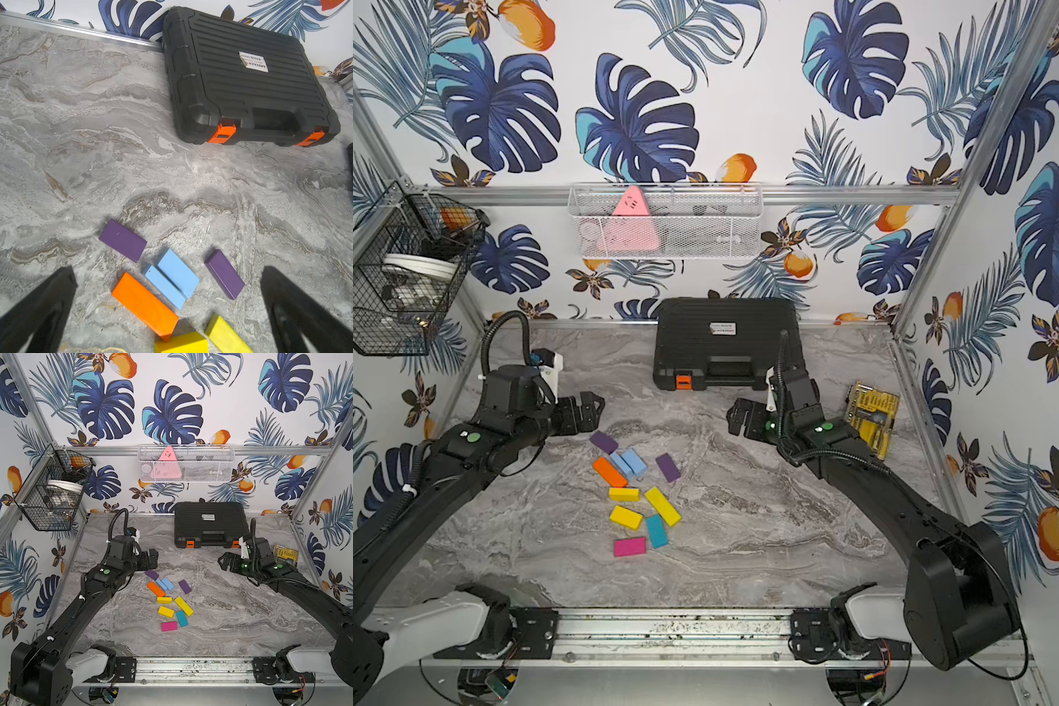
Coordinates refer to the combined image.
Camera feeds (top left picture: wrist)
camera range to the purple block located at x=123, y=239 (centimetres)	27
